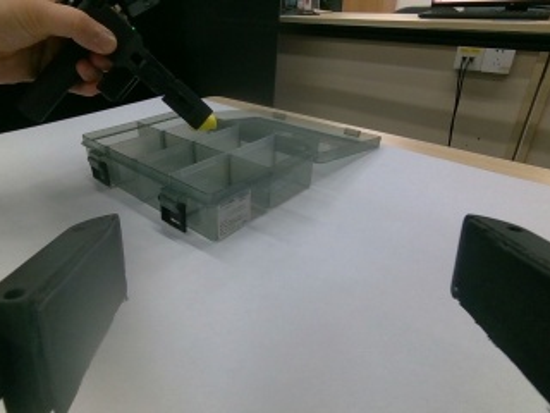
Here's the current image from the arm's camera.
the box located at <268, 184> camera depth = 12 in
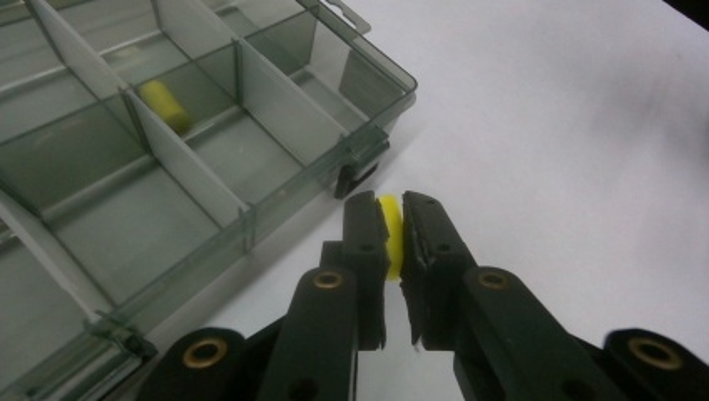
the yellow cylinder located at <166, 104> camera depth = 6 in
